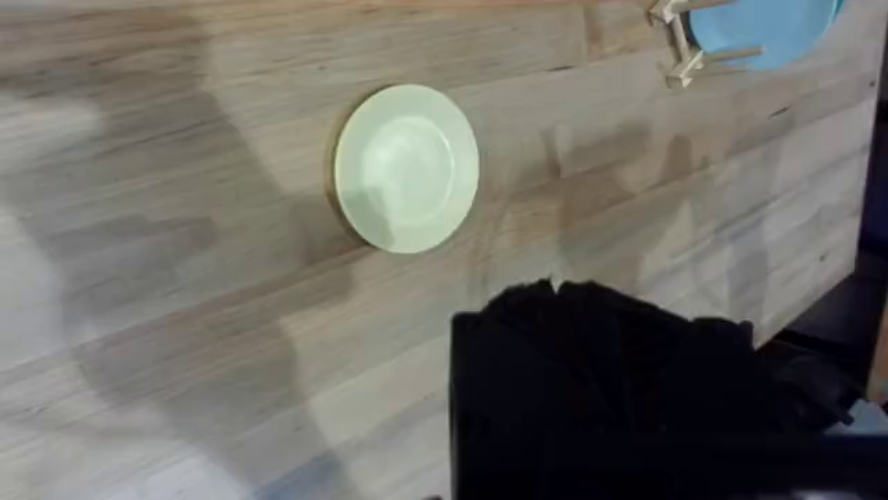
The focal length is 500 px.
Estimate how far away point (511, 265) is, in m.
0.432
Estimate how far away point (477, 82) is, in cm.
37.5
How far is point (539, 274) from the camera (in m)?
0.454
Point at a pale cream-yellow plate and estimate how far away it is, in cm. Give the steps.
Location: (407, 168)
Edge pixels: (403, 84), (403, 253)
Apparent size = 253 − 84 = 169 px
Real size ≈ 11.4 cm
Distance = focal length × real size / apparent size = 500 × 11.4 / 169 = 33.7 cm
